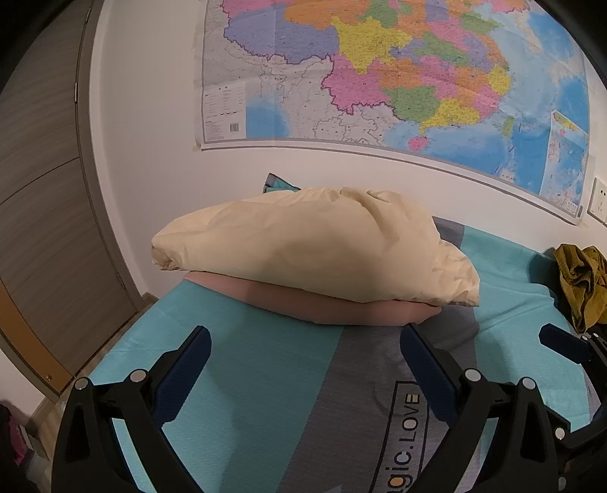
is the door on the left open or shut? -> The door on the left looks shut.
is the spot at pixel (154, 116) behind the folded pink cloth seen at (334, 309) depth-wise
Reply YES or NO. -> YES
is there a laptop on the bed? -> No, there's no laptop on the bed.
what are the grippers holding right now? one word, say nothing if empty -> Nothing
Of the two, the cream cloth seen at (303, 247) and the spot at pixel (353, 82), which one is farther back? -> spot at pixel (353, 82)
